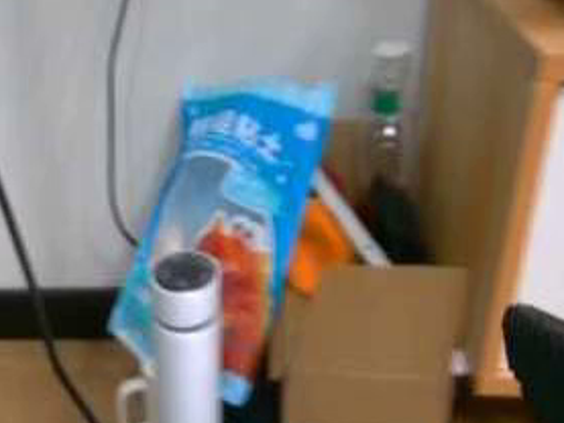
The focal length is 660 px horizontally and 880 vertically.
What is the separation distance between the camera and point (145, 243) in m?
0.764

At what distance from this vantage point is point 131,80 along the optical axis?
0.797 meters

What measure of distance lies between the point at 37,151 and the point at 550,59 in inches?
22.39

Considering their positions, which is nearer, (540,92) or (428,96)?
(540,92)

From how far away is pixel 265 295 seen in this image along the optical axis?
68.4 cm

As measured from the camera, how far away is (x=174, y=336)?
0.594 m

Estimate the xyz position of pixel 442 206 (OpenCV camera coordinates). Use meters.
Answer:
(0.156, -0.001, 0.706)

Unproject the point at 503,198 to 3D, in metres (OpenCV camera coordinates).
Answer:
(0.172, -0.005, 0.573)

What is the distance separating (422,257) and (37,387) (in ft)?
1.589

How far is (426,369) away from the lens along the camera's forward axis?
0.614m

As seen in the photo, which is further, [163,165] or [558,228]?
[163,165]

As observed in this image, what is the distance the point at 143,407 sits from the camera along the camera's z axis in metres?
0.732

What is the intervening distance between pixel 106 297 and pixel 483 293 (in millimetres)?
493

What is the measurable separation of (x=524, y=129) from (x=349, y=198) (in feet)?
0.959

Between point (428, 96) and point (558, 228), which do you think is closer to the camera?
point (558, 228)

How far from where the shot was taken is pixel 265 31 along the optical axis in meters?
0.797

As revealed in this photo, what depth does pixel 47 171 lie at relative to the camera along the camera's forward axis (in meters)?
0.818

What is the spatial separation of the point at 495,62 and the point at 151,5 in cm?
37.6

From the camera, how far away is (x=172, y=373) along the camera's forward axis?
23.96 inches

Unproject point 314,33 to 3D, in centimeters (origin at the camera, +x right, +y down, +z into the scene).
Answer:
(3.3, -15.1, 80.5)

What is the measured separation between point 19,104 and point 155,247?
22.3 cm
